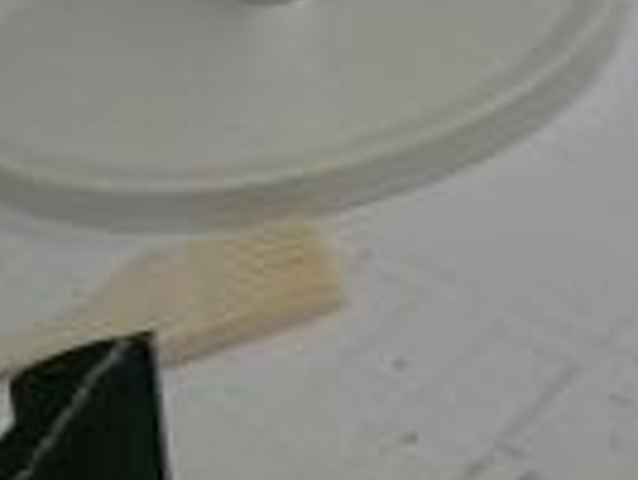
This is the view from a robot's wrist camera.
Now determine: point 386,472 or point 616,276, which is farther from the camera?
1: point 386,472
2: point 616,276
2
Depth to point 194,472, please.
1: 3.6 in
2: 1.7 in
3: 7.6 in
3
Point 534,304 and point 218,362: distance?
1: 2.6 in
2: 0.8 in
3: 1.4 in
1
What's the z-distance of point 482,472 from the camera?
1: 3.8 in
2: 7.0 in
2
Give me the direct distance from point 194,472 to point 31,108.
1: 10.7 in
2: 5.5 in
2
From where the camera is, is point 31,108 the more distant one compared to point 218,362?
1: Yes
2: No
1
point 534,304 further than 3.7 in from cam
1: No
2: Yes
2
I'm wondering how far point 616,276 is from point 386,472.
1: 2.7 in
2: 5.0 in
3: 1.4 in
1
